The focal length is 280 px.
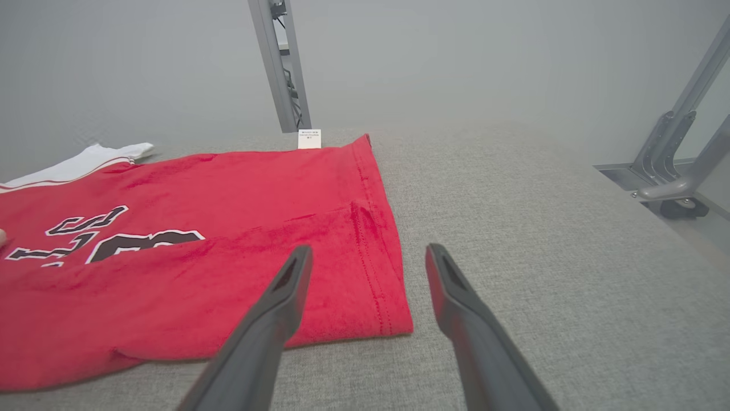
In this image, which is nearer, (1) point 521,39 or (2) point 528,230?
(2) point 528,230

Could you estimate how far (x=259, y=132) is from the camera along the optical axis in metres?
0.64

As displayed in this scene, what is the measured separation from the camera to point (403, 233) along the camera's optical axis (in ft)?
0.66

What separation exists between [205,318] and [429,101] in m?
0.63

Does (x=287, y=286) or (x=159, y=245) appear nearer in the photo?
(x=287, y=286)

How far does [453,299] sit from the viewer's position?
0.264 feet

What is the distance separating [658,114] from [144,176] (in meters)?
1.08

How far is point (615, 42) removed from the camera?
22.46 inches

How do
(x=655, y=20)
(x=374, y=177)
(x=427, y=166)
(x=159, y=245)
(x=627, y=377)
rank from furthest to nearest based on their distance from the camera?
1. (x=655, y=20)
2. (x=427, y=166)
3. (x=374, y=177)
4. (x=159, y=245)
5. (x=627, y=377)

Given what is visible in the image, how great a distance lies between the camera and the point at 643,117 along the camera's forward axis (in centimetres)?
69.0

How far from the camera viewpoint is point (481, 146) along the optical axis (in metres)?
0.31

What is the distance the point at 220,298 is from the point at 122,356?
0.05 meters

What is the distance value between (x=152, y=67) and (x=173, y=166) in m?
0.43

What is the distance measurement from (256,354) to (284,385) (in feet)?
0.28

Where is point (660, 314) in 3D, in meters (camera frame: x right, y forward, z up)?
(0.173, 0.157, -0.050)

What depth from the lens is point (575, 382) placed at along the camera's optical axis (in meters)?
0.13

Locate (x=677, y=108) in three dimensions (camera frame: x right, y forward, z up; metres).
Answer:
(0.799, 0.672, 0.305)

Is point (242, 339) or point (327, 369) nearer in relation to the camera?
point (242, 339)

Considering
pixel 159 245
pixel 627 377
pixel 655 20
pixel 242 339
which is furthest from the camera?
pixel 655 20

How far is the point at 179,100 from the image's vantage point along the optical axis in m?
0.57

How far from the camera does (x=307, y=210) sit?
0.22 m

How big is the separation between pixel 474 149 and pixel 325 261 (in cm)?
22.1

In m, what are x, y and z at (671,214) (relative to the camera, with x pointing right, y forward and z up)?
(0.804, 0.701, 0.037)
